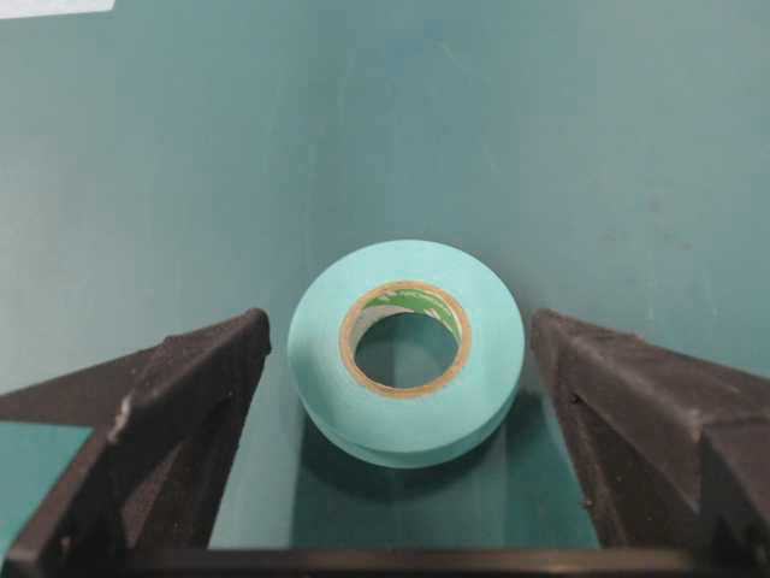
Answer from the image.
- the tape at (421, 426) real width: 5 centimetres
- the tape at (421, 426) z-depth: 16 centimetres
